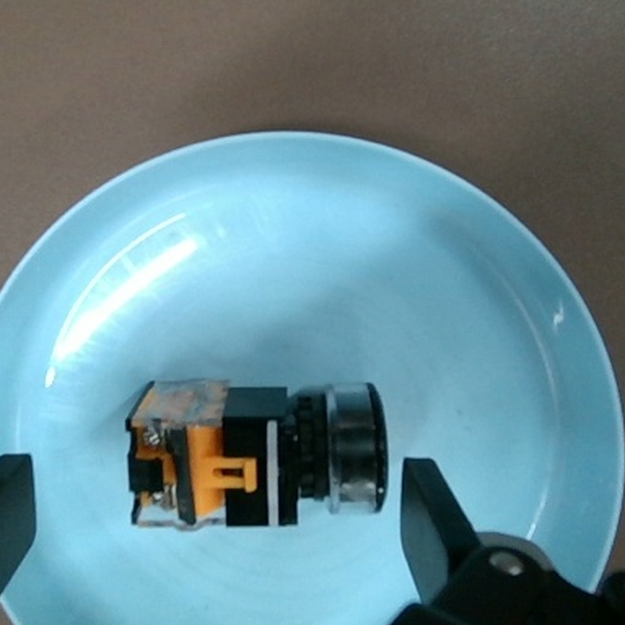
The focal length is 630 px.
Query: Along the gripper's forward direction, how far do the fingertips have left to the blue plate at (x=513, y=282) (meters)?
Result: 0.014
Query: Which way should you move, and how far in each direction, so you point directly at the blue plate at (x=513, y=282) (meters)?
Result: right 0.081, up 0.054
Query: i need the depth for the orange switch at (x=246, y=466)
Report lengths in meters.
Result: 0.155
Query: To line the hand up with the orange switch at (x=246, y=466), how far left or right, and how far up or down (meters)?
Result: right 0.008, up 0.011
